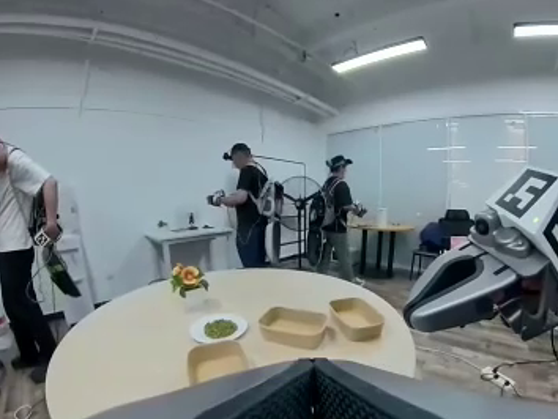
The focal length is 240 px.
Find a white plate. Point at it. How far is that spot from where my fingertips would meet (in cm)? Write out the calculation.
Where the fingertips would meet: at (324, 351), depth ≈ 11.0 cm
White plate: at (199, 337), depth ≈ 54.5 cm
Ahead = object depth - fingertip depth = 54.5 - 11.0 = 43.5 cm
Right of the fingertips ≈ -28.1 cm
Down from the fingertips ≈ 18.8 cm
Straight-line distance = √(ahead² + right² + down²) = √(43.5² + (-28.1)² + 18.8²) = 55.1 cm
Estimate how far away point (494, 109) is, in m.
2.58
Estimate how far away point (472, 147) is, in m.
2.89
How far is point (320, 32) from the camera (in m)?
2.88
